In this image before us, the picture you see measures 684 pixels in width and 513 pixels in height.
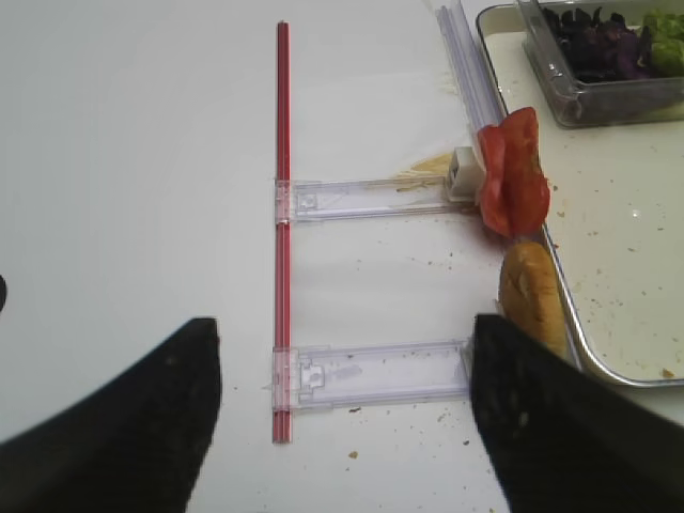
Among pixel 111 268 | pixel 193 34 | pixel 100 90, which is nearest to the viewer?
pixel 111 268

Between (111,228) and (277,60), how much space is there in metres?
0.22

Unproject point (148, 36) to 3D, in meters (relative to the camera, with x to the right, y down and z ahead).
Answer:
(-0.194, -0.194, 0.526)

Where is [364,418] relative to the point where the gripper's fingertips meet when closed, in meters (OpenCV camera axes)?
(0.012, 0.085, 0.197)

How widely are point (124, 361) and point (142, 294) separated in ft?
0.16

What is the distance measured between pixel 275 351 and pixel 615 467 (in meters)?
0.29

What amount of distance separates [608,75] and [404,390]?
0.31m

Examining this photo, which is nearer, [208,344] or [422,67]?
[208,344]

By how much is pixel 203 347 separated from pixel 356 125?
14.44 inches

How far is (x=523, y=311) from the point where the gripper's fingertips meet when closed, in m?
0.18

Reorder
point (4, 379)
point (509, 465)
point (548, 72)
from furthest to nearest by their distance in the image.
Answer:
point (548, 72) → point (4, 379) → point (509, 465)

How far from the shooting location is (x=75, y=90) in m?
0.48

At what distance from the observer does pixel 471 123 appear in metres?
0.45

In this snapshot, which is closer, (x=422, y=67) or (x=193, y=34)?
(x=422, y=67)

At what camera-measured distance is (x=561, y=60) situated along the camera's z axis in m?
0.43

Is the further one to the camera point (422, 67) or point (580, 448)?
point (422, 67)

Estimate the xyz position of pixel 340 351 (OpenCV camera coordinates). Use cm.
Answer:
(-0.2, 7.8, 34.1)

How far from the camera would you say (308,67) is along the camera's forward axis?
1.623 feet

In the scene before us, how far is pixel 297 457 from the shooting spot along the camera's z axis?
0.31 m

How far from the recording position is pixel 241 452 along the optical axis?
0.31 meters

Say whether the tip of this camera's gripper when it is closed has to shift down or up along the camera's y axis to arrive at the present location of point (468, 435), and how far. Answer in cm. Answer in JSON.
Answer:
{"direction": "down", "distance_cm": 9.3}

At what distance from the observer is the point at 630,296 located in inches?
14.04

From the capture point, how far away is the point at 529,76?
1.574ft

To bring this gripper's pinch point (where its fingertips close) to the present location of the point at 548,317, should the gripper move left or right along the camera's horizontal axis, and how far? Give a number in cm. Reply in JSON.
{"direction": "right", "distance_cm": 9.9}

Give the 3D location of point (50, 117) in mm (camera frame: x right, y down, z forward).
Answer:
(-258, -101, 465)

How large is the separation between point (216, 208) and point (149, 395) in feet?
1.09

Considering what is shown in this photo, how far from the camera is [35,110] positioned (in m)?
0.47
